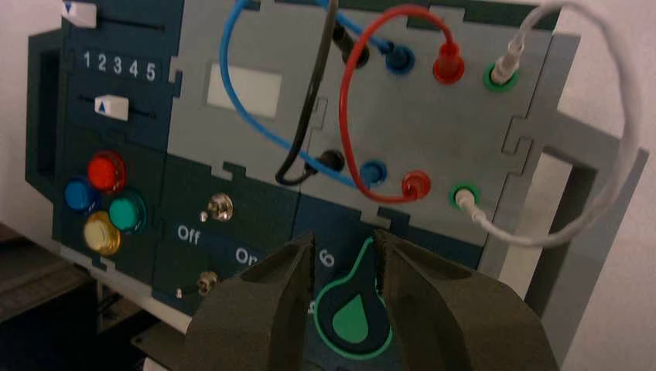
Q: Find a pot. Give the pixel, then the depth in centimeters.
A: I'd need a view that shows the pot, and this one doesn't.
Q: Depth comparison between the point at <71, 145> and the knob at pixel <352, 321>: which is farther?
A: The point at <71, 145>.
